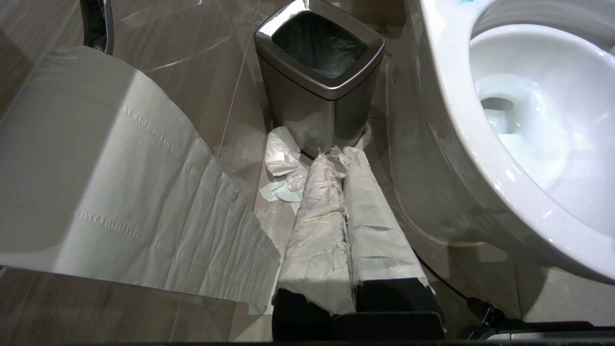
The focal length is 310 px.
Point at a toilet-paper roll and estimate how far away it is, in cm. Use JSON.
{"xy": [125, 212], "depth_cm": 15.0}
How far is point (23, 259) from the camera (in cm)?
11.6
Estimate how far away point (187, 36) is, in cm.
36.8
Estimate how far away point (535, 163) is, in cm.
51.1
